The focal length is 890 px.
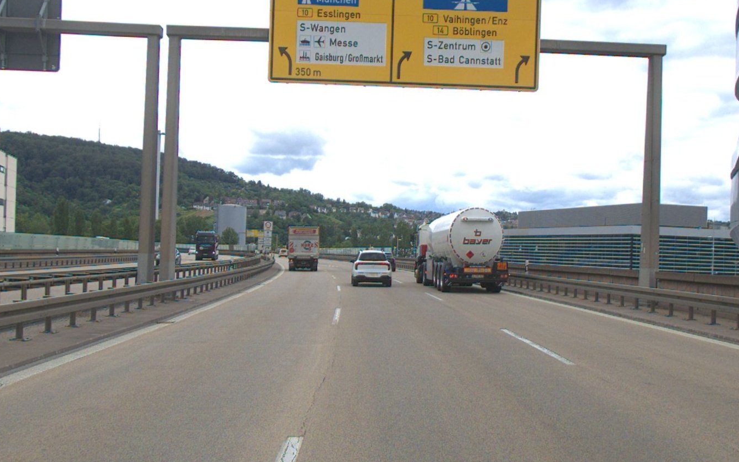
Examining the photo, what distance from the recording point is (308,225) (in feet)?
237

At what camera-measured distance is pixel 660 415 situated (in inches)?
340

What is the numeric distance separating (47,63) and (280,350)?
55.4 feet

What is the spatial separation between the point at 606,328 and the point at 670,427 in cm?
1108

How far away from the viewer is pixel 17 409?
850 cm

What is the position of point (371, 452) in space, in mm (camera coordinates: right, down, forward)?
(18, 1640, 6865)

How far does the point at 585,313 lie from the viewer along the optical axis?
23.9 m

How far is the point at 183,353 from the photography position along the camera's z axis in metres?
13.4

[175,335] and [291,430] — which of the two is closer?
[291,430]

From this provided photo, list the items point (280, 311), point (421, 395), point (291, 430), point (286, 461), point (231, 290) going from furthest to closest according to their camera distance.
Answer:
point (231, 290) > point (280, 311) > point (421, 395) > point (291, 430) > point (286, 461)

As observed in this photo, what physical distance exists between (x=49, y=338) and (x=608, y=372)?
8.90 meters

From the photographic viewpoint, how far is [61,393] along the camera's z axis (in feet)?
31.4

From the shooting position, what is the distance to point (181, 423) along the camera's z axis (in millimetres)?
7949

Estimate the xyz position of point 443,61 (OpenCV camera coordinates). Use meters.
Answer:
(2.19, -4.79, 26.45)

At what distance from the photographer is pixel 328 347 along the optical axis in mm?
14393

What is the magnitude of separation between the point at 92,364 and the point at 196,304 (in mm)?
12760

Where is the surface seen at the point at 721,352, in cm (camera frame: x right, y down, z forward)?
(565, 187, 1434)

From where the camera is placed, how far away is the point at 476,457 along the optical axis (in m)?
6.73

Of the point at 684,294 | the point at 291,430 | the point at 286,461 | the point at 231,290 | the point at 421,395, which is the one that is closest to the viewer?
the point at 286,461

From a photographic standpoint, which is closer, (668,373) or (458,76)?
(668,373)

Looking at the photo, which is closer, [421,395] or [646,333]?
[421,395]

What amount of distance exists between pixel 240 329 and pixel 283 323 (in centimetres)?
176

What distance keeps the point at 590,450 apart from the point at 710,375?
5.29 metres
